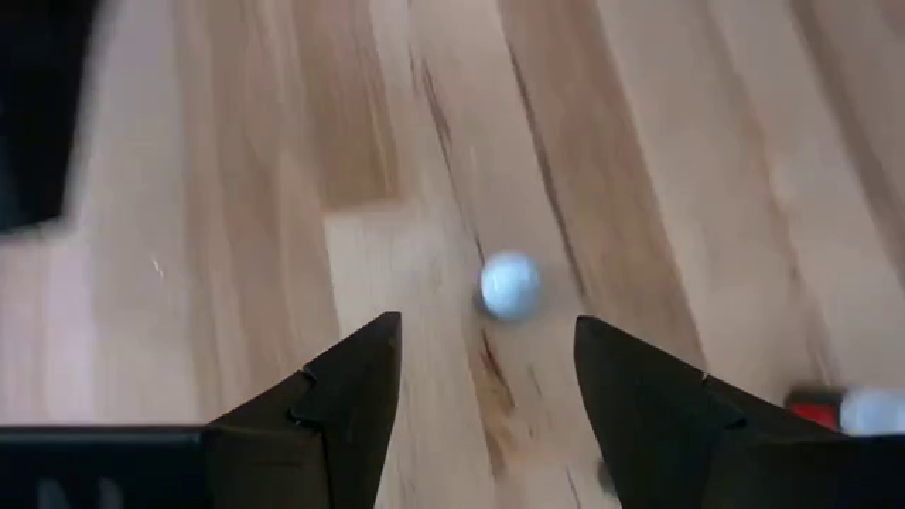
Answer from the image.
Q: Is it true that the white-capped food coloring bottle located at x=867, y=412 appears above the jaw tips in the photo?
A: nope
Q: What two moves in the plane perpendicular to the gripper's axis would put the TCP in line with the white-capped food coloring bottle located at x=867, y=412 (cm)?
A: right by 11.7 centimetres, then down by 3.7 centimetres
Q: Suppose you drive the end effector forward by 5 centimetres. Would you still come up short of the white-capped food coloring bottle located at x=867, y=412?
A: nope
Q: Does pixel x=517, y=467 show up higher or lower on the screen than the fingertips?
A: lower
